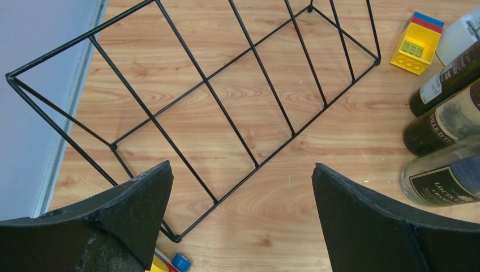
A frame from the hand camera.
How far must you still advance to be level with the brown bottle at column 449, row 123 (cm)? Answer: approximately 15.0 cm
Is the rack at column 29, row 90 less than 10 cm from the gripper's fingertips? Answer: no
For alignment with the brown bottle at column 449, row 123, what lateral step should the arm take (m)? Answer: right: 0.288 m
